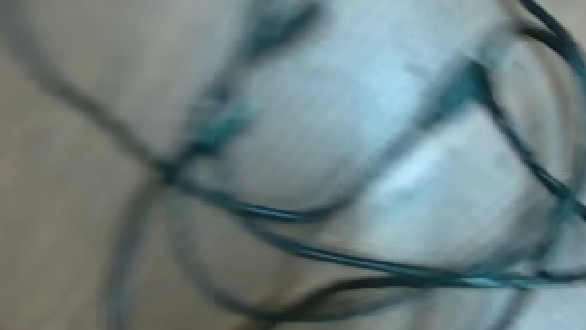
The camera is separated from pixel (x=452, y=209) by 271 mm.
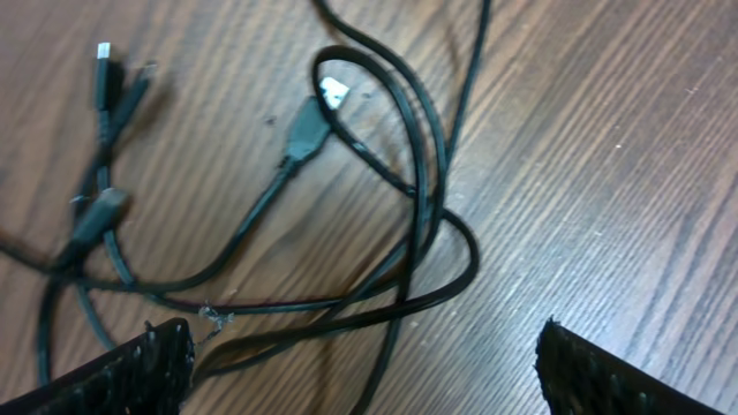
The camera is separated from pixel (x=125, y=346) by 75 mm.
